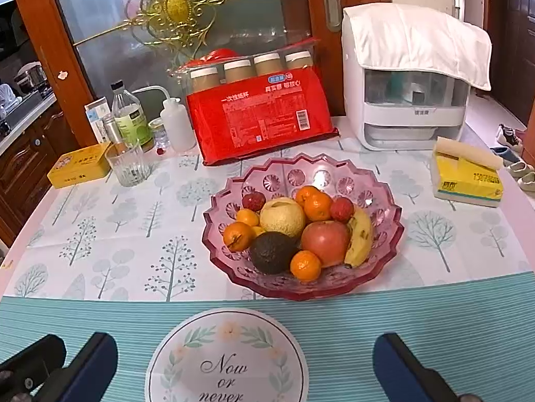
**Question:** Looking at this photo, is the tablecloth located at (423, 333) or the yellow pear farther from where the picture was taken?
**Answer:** The yellow pear.

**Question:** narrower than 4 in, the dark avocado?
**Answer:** Yes.

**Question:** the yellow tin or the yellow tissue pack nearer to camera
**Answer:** The yellow tissue pack.

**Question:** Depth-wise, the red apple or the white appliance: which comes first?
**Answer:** The red apple.

